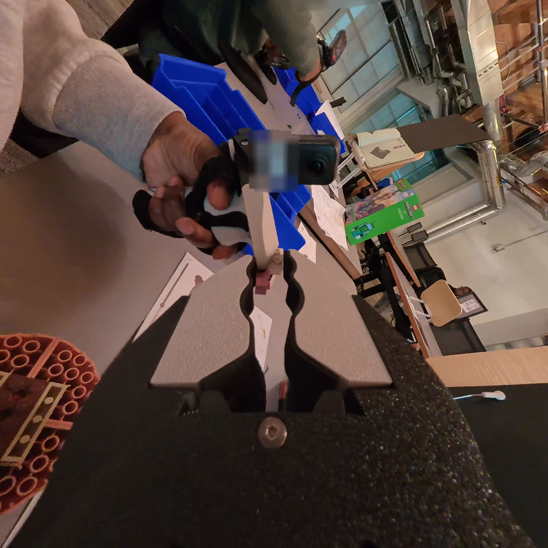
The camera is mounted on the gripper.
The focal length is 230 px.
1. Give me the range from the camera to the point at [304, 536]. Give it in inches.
1.5 in
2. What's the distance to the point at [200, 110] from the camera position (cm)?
27.0 cm
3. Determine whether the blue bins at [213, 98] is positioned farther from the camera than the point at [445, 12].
No
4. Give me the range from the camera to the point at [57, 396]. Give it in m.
0.120 m
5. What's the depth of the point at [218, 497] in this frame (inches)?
1.6 in
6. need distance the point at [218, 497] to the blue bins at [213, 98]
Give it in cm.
54.3 cm
